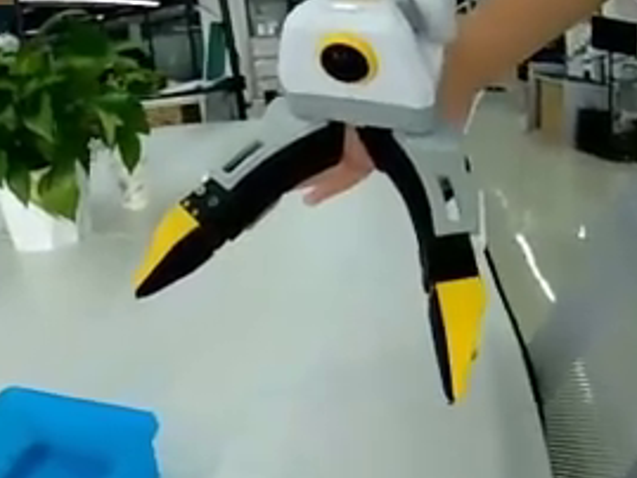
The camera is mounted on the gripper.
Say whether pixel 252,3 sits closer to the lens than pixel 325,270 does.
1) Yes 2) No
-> 2)
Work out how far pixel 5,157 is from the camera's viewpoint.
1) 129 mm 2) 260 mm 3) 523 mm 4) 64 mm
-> 3)
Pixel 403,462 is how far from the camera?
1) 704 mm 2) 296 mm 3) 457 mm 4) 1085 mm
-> 2)
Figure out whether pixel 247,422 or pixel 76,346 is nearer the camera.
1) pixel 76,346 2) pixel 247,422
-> 2)
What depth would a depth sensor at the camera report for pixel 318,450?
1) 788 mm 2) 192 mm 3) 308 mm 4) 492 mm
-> 3)
